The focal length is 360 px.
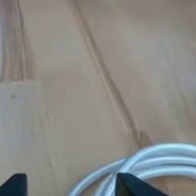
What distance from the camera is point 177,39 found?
35.5 cm

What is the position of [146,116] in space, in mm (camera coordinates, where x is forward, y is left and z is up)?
(290, -36, -15)

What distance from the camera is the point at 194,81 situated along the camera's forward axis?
1.059 feet

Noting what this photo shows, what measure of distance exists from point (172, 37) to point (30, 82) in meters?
0.144

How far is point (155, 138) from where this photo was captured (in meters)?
0.278

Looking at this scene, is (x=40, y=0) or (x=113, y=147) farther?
(x=40, y=0)

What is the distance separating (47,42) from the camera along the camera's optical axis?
32.5cm

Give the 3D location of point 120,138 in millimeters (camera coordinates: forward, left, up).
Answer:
(272, -16, -30)

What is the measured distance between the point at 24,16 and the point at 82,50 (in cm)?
6.8

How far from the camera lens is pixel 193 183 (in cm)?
25.9

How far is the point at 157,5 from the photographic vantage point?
385 mm

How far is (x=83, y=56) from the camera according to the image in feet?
1.054

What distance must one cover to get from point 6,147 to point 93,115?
0.071 metres

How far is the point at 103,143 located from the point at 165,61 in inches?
4.24

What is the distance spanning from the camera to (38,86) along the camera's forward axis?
0.291 meters

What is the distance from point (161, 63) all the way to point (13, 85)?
0.130 metres

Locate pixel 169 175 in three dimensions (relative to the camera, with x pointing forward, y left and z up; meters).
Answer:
(0.253, -0.048, -0.053)

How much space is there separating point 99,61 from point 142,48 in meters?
0.044

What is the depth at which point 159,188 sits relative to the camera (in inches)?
9.88
